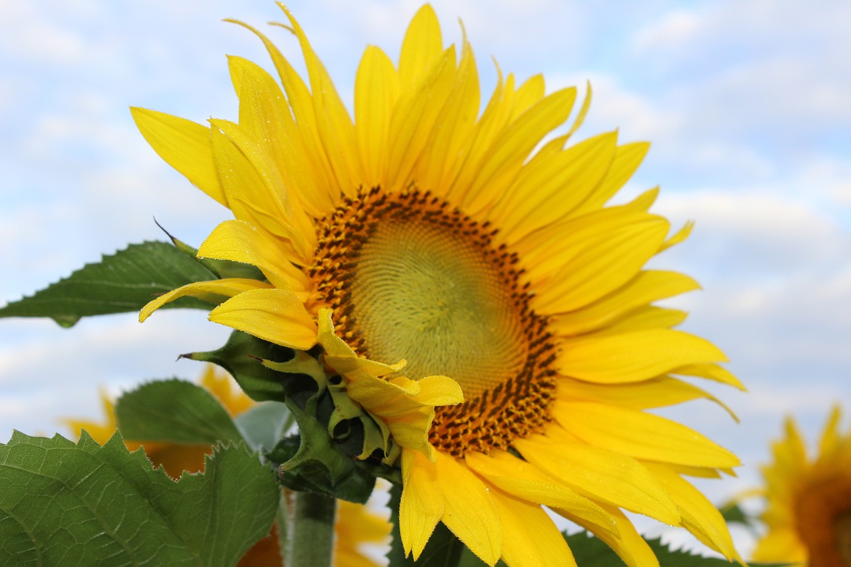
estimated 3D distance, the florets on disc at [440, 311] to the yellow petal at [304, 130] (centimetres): 8.5
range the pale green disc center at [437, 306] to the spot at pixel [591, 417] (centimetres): 7.1
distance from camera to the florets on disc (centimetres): 48.9
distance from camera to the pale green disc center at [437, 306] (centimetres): 49.0
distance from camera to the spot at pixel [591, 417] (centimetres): 49.5
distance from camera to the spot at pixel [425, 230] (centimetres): 50.6
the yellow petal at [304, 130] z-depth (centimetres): 45.3
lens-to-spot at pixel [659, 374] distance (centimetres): 49.8
